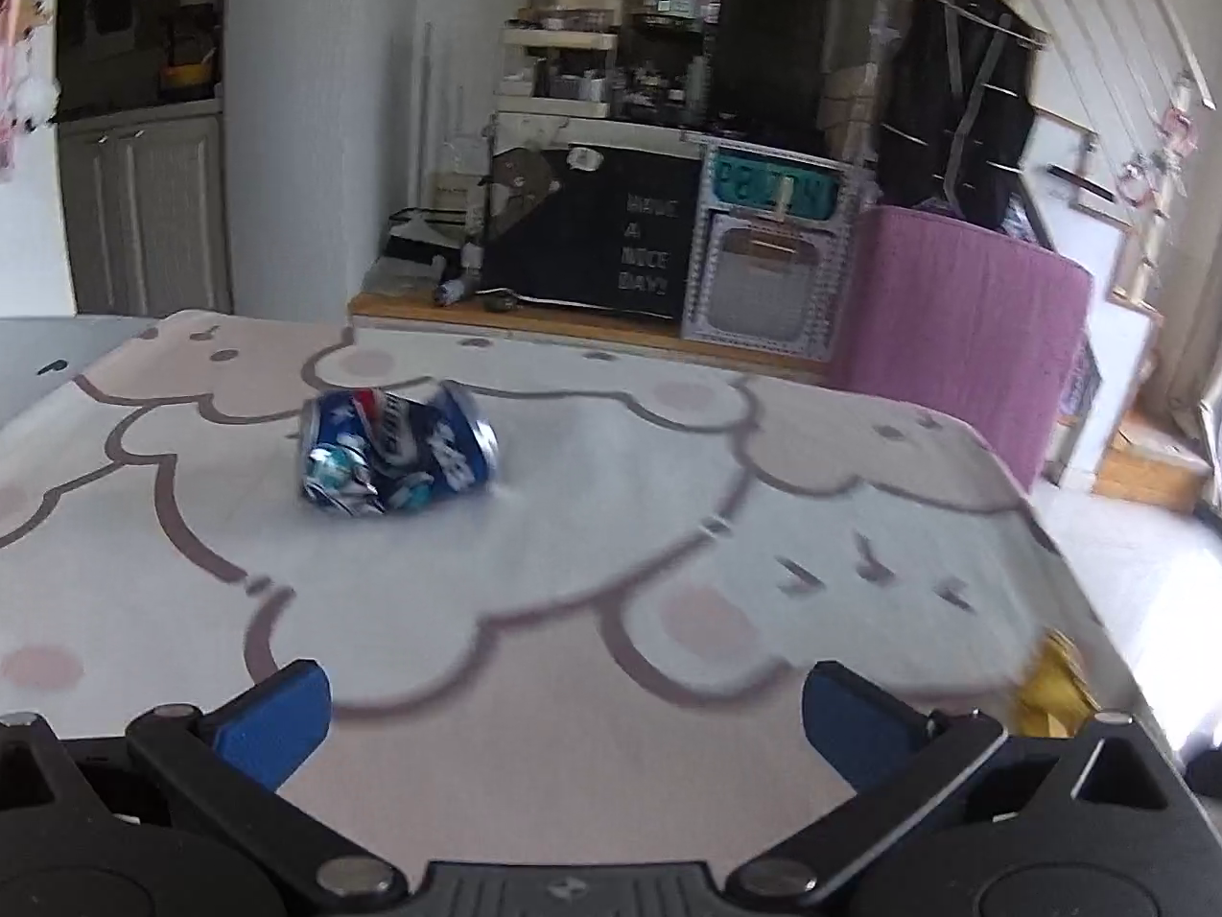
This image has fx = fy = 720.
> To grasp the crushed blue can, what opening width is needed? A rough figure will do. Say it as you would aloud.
ten centimetres
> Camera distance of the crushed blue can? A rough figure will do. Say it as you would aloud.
thirty-five centimetres
